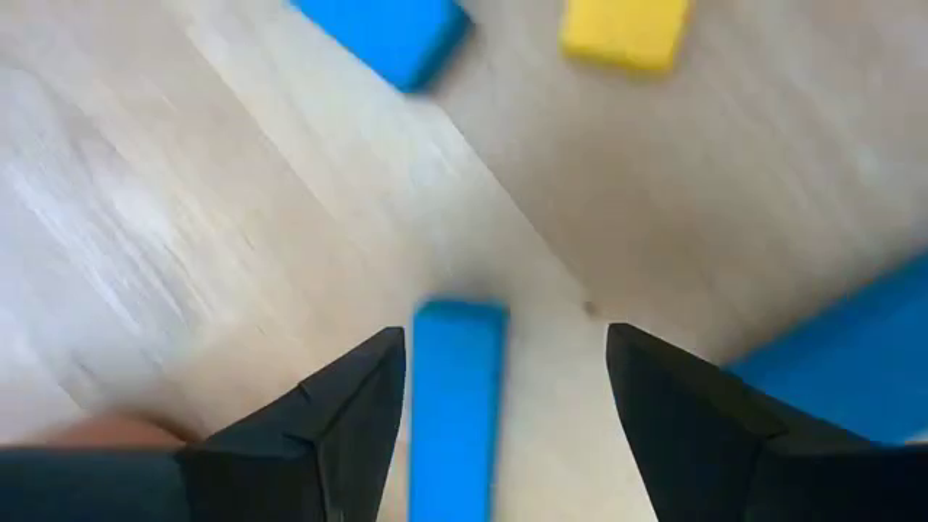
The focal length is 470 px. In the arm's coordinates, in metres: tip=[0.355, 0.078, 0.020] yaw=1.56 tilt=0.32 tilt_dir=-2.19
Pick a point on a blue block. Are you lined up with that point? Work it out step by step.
Blue block: pixel (458, 328)
Where the gripper would land: (526, 319)
Offset right in the image ≈ -0.016 m
Offset up in the image ≈ 0.001 m
Image right, in the arm's axes = (cos(yaw), sin(yaw)) = (cos(1.56), sin(1.56)) = (0.011, 1.000)
Image up, in the arm's axes = (-sin(yaw), cos(yaw)) = (-1.000, 0.011)
Move = offset right × image right + offset up × image up = -0.016 × (0.011, 1.000) + 0.001 × (-1.000, 0.011) = (-0.001, -0.016) m
Target = tip + move = (0.355, 0.078) + (-0.001, -0.016) = (0.354, 0.062) m
Distance to move = √((-0.001)² + (-0.016)²) = 0.016 m
Lined up (within 0.02 m)? 0.016 < 0.02, so yes
